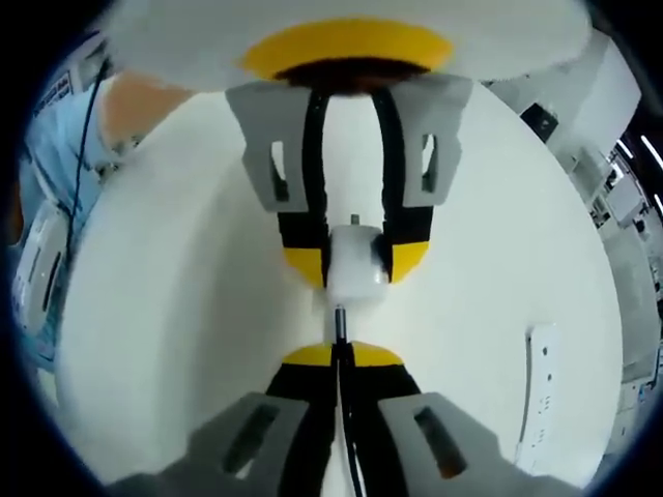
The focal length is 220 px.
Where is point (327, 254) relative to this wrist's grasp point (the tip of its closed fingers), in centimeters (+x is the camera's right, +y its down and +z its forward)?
(-1.9, -5.3, 0.1)

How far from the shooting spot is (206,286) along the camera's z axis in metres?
0.14

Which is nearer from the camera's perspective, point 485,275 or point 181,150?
point 485,275

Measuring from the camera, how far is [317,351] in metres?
0.10

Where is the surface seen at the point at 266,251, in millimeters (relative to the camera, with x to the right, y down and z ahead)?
(-56, 1, 160)

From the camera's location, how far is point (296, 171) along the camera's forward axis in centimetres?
8.7

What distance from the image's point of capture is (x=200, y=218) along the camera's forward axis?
0.17m

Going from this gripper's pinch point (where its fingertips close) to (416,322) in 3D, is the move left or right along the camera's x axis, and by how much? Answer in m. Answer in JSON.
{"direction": "right", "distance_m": 0.045}

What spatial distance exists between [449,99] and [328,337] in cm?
14.5

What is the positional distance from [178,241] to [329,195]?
0.14 meters

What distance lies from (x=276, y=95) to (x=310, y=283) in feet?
0.39

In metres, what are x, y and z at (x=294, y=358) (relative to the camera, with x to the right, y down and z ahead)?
(-0.020, 0.049, 0.088)

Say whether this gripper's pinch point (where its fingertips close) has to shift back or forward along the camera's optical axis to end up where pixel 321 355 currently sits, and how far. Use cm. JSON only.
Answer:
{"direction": "back", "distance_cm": 3.6}

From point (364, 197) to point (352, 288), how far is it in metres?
0.11

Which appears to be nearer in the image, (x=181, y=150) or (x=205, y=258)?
(x=205, y=258)

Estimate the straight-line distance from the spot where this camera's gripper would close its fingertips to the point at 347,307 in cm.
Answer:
2.6

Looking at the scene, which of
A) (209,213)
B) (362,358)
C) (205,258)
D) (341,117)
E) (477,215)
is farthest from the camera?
(341,117)

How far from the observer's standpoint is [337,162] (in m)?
0.22

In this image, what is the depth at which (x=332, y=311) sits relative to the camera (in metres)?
0.14

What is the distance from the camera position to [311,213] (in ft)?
0.33

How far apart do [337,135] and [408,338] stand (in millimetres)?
238

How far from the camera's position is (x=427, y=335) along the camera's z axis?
142 millimetres

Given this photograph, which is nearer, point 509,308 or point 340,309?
point 340,309

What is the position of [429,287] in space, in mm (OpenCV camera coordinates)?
(71, 30, 161)

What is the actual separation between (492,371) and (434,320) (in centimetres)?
7.8

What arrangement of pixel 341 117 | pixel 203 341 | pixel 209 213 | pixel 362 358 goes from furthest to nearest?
pixel 341 117 → pixel 209 213 → pixel 203 341 → pixel 362 358

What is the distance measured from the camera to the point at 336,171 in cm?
21.2
